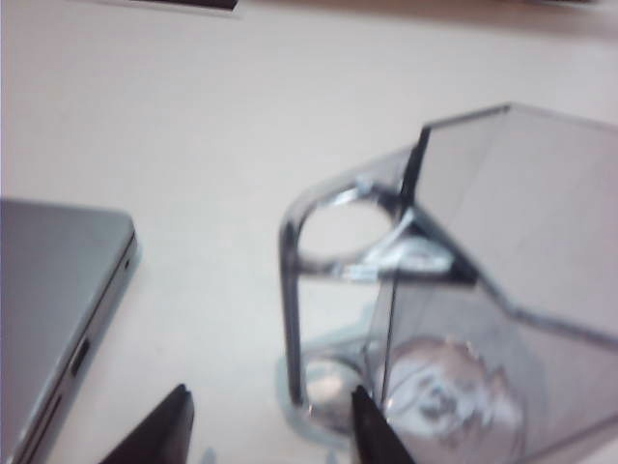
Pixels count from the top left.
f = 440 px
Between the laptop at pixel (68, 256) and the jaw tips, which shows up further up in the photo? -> The laptop at pixel (68, 256) is further up in the photo.
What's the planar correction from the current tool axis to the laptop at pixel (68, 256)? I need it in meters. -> To center the laptop at pixel (68, 256) on the tool axis, the gripper moves 0.09 m to the left and 0.02 m down.
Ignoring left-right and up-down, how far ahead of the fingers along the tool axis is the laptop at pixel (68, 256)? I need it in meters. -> Depth-wise, along the approach, the laptop at pixel (68, 256) lies in front of the fingers by 0.09 m.
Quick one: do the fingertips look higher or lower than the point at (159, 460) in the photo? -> The fingertips are higher in the photo.
